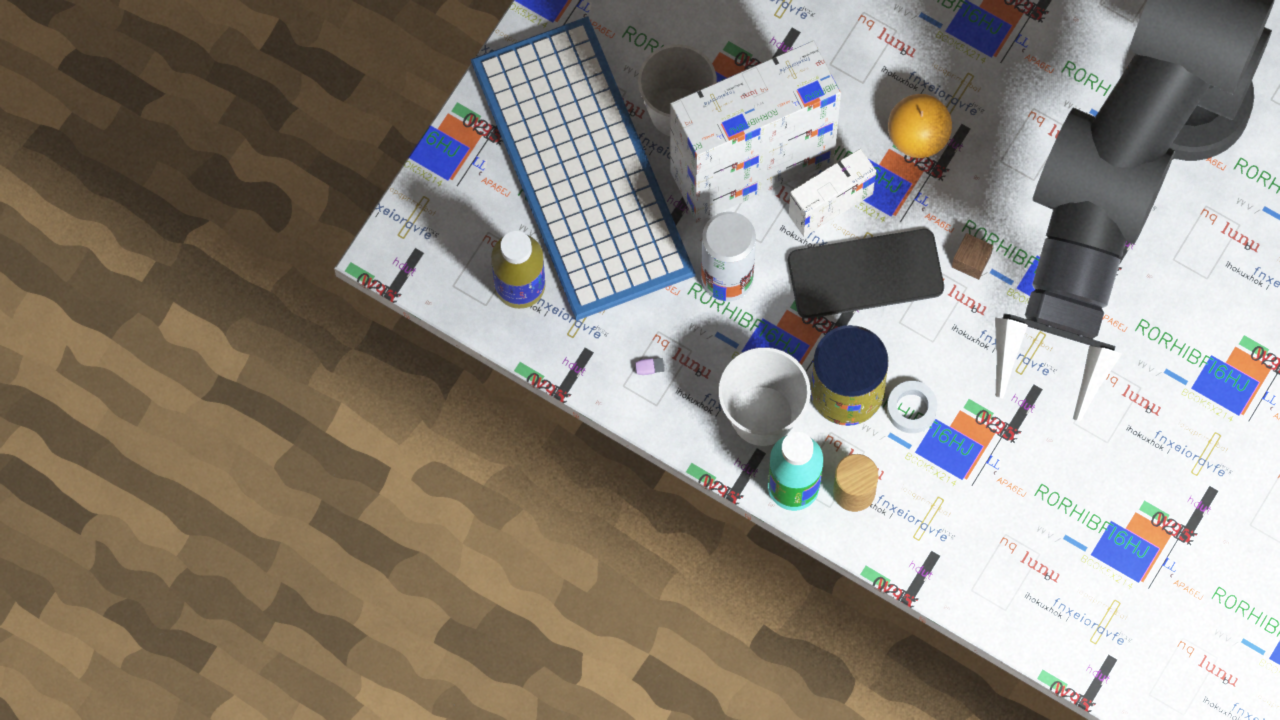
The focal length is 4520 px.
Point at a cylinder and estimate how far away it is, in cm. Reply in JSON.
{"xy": [855, 482], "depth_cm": 446.8}
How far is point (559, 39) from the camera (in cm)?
466.0
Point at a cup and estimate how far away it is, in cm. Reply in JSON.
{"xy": [764, 394], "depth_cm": 455.9}
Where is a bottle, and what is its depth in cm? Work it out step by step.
Pixel: (795, 471)
Edge pixels: (769, 469), (821, 473)
Apparent size = sqrt((821 - 769)^2 + (473 - 469)^2) = 52 px
True size ≈ 5.1 cm
Depth = focal length * true size / apparent size = 4520 * 5.1 / 52 = 443.3 cm
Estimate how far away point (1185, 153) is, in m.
4.610
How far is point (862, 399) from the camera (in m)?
4.466
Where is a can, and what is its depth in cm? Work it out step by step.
Pixel: (849, 375)
Edge pixels: (812, 370), (885, 380)
Apparent size = sqrt((885 - 812)^2 + (380 - 370)^2) = 74 px
True size ≈ 7.3 cm
Depth = focal length * true size / apparent size = 4520 * 7.3 / 74 = 445.9 cm
